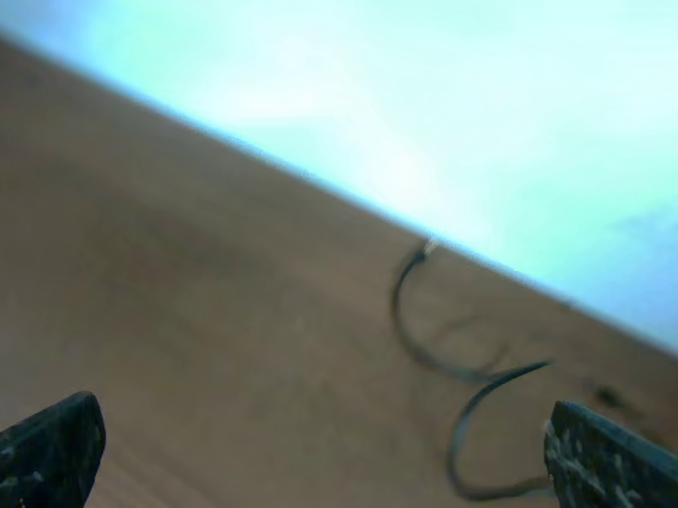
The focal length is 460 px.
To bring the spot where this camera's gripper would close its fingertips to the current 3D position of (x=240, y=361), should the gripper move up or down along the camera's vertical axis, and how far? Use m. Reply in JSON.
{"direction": "down", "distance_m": 0.074}

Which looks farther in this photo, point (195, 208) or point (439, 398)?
point (195, 208)

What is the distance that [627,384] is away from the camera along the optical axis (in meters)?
0.52

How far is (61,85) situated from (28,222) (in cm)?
27.0

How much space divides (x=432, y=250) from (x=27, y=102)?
604 millimetres

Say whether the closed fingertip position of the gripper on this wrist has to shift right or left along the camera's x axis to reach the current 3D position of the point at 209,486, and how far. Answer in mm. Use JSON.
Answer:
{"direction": "left", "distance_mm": 108}

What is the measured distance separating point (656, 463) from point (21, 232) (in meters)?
0.60

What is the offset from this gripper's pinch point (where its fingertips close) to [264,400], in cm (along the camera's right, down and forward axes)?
(-6.9, 10.6, 34.3)

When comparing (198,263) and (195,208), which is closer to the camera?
(198,263)

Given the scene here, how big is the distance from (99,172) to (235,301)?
0.856 ft

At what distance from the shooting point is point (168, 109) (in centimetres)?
66.7

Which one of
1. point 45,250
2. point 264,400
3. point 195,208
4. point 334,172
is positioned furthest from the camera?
point 334,172

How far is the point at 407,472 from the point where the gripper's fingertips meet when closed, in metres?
0.37

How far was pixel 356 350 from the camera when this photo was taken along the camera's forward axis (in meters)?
0.49

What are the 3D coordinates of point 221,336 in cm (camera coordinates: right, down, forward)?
(-12.2, 8.5, 47.1)

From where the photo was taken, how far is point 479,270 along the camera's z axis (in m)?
0.58

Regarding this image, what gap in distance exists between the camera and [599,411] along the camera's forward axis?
49.0 centimetres

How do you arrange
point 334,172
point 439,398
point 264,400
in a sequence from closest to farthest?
point 264,400
point 439,398
point 334,172

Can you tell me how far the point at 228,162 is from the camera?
62.5cm

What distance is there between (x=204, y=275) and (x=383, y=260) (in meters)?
0.21

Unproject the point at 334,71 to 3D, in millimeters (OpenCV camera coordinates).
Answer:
(-6, -200, 501)

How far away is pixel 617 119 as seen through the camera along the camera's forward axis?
0.40 meters

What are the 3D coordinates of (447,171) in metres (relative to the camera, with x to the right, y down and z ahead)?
(0.123, -0.094, 0.523)

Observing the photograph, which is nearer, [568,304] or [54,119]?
[568,304]

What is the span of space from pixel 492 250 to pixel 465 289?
0.06 metres

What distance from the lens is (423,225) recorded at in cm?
59.6

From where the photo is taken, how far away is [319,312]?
507 mm
